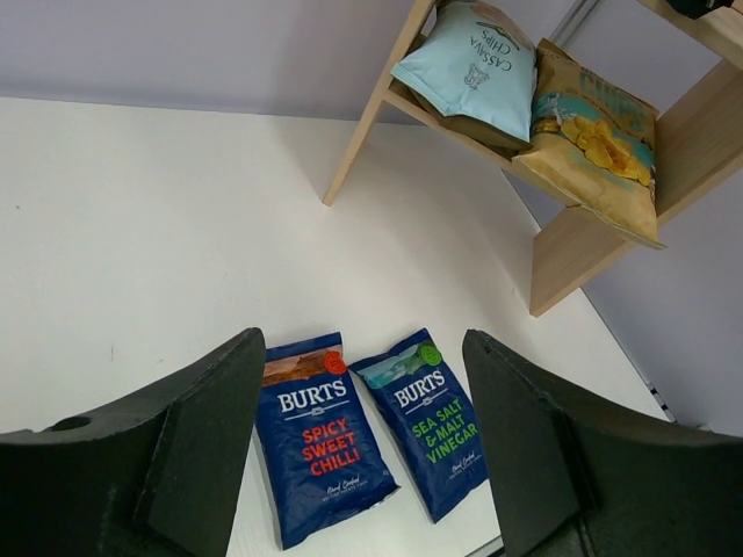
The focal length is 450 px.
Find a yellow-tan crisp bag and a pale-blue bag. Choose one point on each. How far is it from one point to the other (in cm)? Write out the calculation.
Yellow-tan crisp bag: pixel (592, 157), depth ~ 53.2 cm
Pale-blue bag: pixel (473, 69), depth ~ 52.5 cm
Gap in the image plane ~ 17.5 cm
Depth gap = 53.2 - 52.5 = 0.7 cm
Distance = sqrt(gap in the image plane**2 + depth gap**2) = sqrt(17.5**2 + 0.7**2) = 17.5 cm
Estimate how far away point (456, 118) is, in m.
0.530
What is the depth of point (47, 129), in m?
0.575
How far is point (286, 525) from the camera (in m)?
0.418
